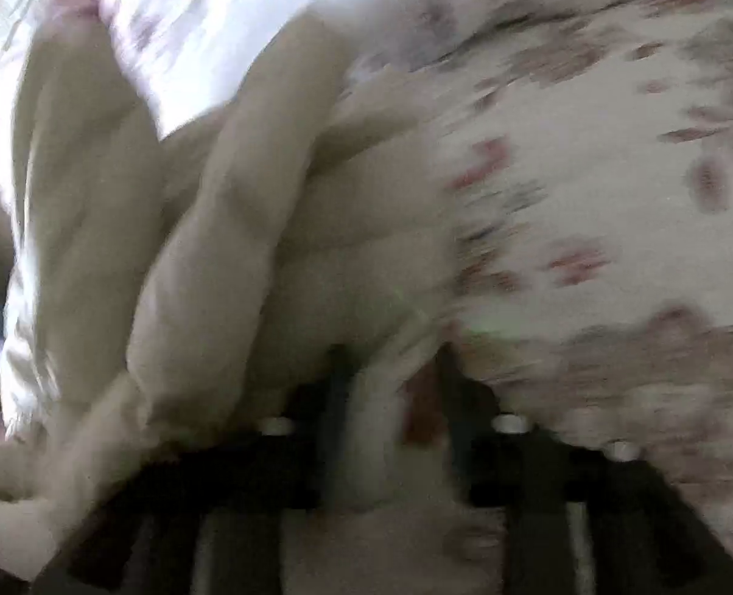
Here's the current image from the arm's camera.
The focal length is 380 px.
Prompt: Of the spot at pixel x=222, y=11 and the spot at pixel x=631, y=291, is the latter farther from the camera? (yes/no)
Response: No.

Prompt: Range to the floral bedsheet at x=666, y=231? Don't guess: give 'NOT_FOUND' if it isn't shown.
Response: 13.0 cm.

